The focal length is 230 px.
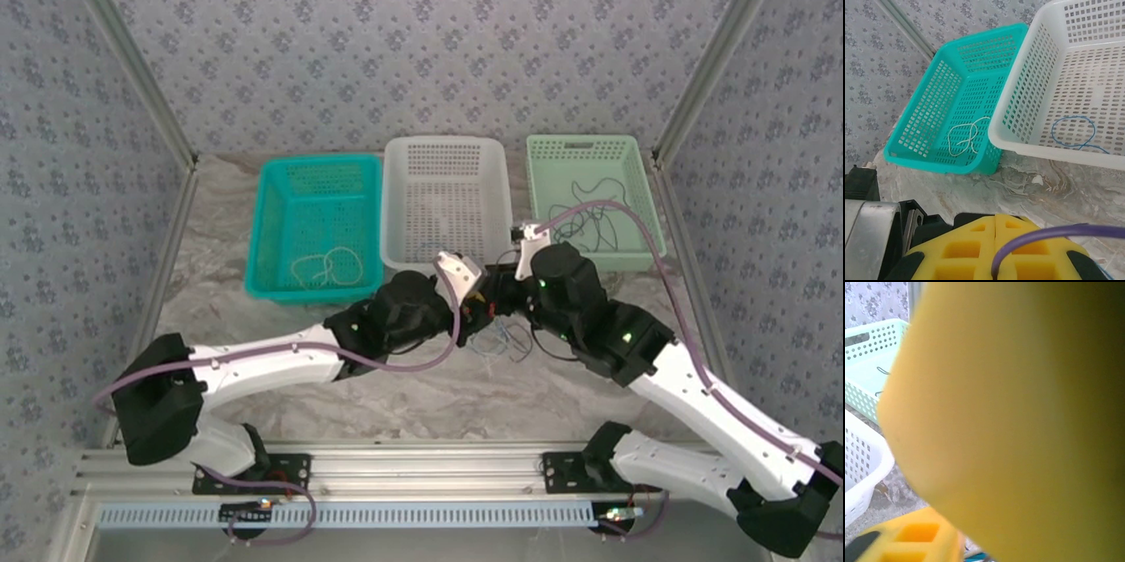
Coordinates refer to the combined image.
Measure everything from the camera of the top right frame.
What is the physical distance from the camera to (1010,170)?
0.44 meters

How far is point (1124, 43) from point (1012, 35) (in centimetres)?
22.9

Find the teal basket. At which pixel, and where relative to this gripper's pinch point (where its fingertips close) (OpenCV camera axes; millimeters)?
[921, 99], offset (-158, -134, 465)

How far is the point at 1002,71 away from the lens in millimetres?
588

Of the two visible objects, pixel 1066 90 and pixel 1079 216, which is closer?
pixel 1079 216

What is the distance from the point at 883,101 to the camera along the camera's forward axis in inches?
30.53

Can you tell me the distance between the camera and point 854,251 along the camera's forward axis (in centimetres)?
5.8

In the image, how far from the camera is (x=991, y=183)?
0.45 metres

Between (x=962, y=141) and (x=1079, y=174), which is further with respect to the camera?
(x=962, y=141)

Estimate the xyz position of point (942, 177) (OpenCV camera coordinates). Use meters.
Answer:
(-0.095, 0.084, 0.518)

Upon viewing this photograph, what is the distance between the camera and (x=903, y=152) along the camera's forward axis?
1.686 feet

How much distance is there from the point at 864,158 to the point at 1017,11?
64.1 cm

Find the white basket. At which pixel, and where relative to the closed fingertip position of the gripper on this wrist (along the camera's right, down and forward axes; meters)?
(1022,87), offset (0.065, -0.132, 0.327)

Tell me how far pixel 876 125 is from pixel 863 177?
75.9cm

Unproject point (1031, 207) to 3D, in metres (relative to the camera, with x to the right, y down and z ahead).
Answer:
(0.079, 0.114, 0.381)

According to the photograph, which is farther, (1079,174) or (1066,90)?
(1066,90)

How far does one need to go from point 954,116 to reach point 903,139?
0.474 ft

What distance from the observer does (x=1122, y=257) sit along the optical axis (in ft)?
0.94

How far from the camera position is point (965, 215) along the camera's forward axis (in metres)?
0.12
